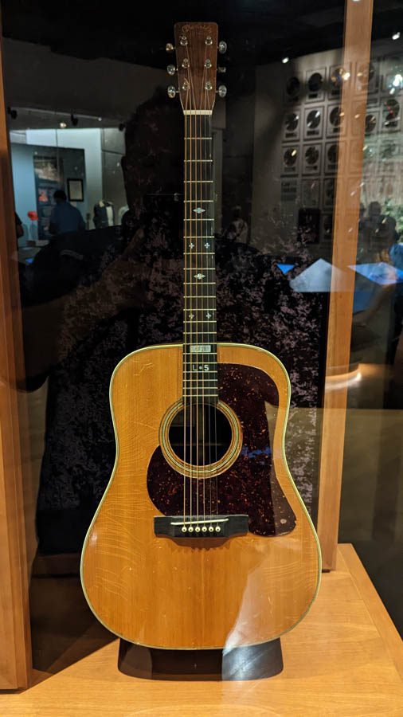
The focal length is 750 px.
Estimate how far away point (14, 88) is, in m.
1.275
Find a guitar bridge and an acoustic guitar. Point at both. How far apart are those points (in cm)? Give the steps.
Guitar bridge: at (200, 526), depth ~ 122.4 cm
Acoustic guitar: at (201, 452), depth ~ 125.0 cm
Difference across the image ~ 11.8 cm
Depth difference = 125.0 - 122.4 = 2.6 cm
Straight-line distance = sqrt(difference across the image**2 + depth difference**2) = sqrt(11.8**2 + 2.6**2) = 12.1 cm
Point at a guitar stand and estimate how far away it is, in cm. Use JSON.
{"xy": [201, 662], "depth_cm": 129.1}
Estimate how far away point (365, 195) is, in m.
1.390
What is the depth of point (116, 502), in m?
1.231
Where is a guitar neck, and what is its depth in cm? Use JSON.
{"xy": [200, 262], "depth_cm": 122.4}
